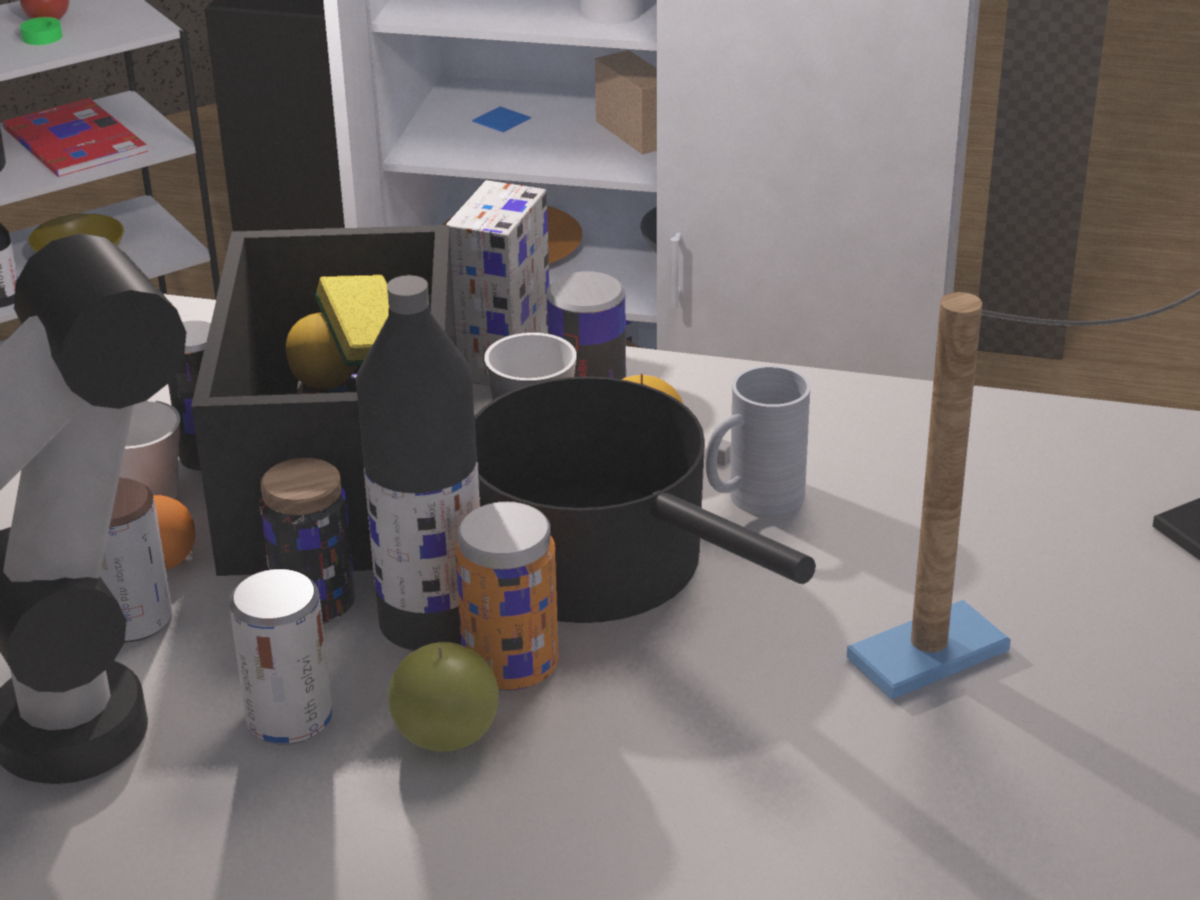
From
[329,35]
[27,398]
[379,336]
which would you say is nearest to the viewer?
[27,398]

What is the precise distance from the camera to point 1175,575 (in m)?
1.73

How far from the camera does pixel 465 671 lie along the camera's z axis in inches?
59.98

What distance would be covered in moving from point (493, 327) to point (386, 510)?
1.320 ft

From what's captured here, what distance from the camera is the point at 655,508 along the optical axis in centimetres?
163.0

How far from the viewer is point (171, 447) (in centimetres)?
179.7

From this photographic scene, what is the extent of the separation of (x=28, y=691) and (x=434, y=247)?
0.57 meters

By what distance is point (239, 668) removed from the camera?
154.4cm

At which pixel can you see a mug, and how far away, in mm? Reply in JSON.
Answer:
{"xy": [765, 441], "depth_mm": 1762}

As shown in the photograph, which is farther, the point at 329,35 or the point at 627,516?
the point at 329,35

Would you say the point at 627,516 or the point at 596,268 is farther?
the point at 596,268

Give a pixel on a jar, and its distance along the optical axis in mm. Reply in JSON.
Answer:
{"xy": [309, 529], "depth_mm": 1627}

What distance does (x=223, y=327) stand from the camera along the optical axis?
1.75m

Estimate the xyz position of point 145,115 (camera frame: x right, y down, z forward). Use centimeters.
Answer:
(-68.1, -50.1, 309.3)

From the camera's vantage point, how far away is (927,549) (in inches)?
61.87

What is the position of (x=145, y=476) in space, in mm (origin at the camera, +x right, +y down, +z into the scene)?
(-395, 23, 1795)

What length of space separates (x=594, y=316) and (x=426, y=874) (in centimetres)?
62.6

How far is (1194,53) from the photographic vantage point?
459.2cm

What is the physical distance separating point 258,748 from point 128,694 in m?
0.11
